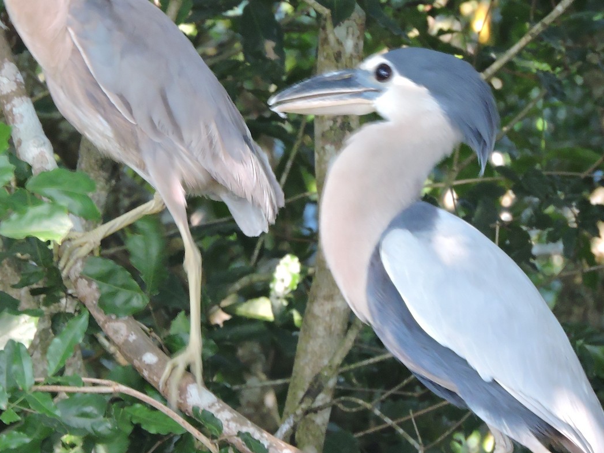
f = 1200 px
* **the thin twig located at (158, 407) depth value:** 693 mm
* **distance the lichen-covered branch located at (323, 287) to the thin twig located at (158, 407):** 323 mm
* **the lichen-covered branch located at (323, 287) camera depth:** 990 mm
